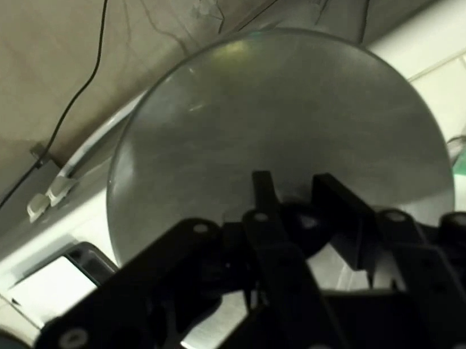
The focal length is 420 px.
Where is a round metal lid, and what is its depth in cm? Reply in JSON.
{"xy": [284, 103], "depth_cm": 16.8}
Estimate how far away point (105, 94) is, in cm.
175.1
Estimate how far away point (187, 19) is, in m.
1.447
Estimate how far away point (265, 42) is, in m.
0.165
